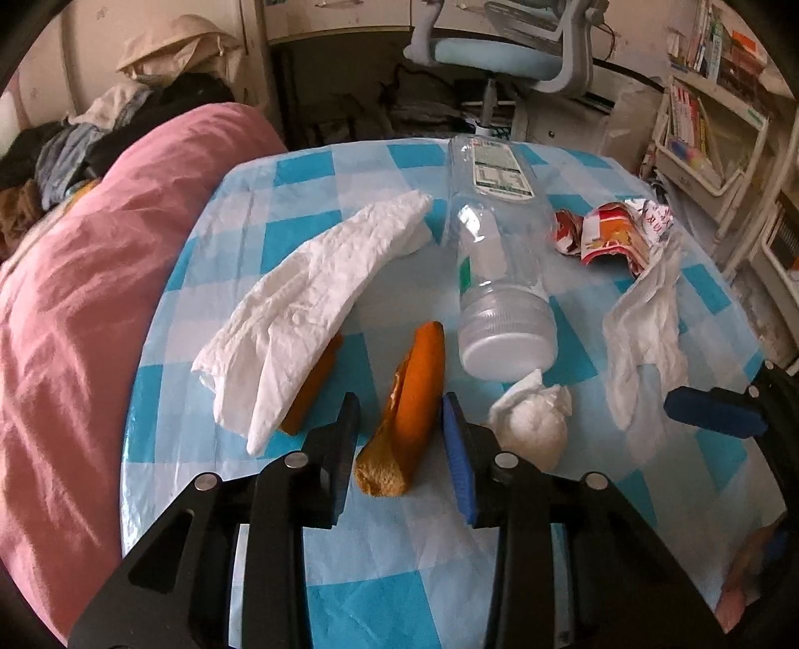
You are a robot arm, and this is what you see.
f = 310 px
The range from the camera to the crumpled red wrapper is 16.7 centimetres.
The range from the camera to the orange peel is 11.2 centimetres.
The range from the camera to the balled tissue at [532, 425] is 10.6 centimetres.
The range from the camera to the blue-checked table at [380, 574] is 8.5 centimetres.
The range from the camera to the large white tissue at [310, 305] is 12.4 centimetres.
